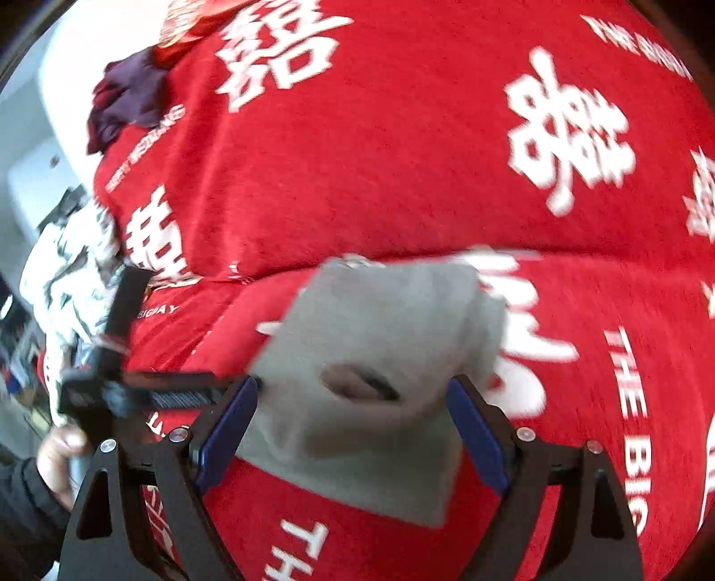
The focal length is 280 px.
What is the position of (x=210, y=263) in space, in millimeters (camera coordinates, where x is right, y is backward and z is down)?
(-314, -557, -93)

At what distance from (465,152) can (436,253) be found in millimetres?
154

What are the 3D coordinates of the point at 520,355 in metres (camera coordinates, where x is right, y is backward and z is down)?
(0.159, -0.220, 0.047)

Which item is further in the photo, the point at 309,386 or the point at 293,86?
the point at 293,86

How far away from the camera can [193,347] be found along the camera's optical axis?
0.47m

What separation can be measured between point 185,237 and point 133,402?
523 millimetres

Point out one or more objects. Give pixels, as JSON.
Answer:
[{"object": "dark purple cloth", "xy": [130, 96]}]

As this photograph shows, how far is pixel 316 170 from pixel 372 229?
0.12 m

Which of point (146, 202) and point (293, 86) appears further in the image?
point (146, 202)

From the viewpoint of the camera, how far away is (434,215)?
326 millimetres

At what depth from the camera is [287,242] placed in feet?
1.41

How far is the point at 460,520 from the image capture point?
0.449ft

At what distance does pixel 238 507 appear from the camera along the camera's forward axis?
18.7cm

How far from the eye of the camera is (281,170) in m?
0.36

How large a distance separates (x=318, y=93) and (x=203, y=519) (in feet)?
1.37

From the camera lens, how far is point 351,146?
0.31 meters

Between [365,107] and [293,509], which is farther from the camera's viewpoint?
[365,107]

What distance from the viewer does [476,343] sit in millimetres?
232
